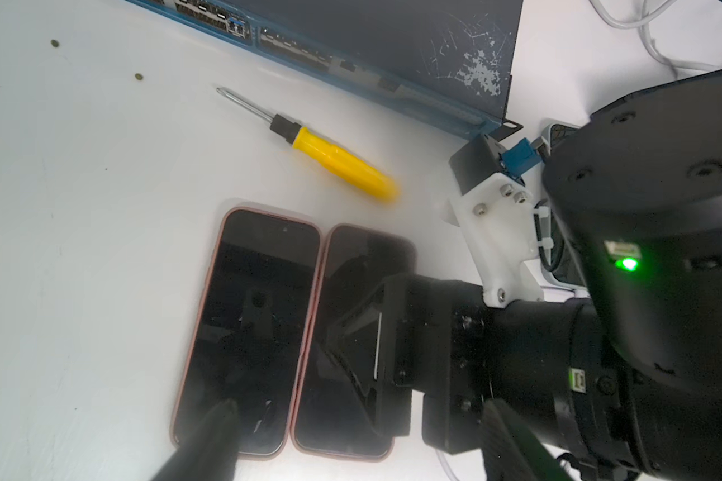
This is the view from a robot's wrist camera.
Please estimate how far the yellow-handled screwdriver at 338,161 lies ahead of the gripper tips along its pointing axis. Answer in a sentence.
The fingertips would draw even with the yellow-handled screwdriver at 338,161 after a forward move of 213 mm.
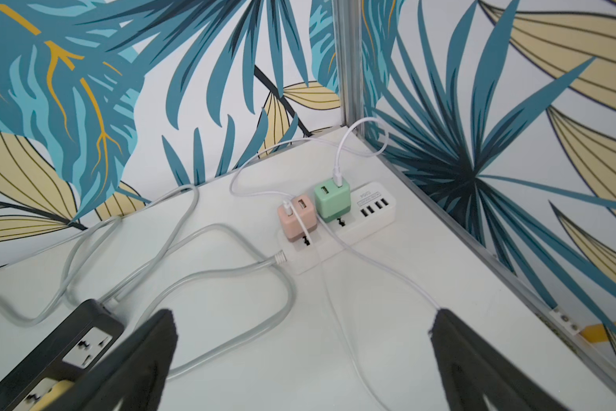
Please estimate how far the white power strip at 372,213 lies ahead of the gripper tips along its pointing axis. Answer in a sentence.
The fingertips would draw even with the white power strip at 372,213 after a forward move of 217 mm.
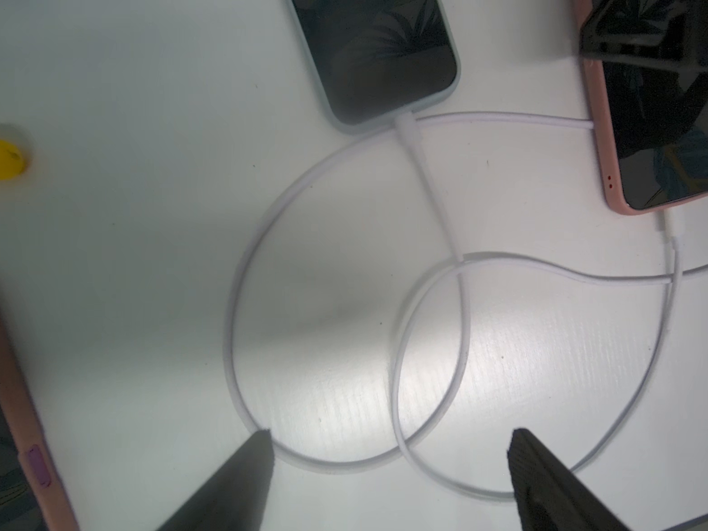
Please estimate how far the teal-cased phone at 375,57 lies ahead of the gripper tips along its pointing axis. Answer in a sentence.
The fingertips would draw even with the teal-cased phone at 375,57 after a forward move of 121 mm.
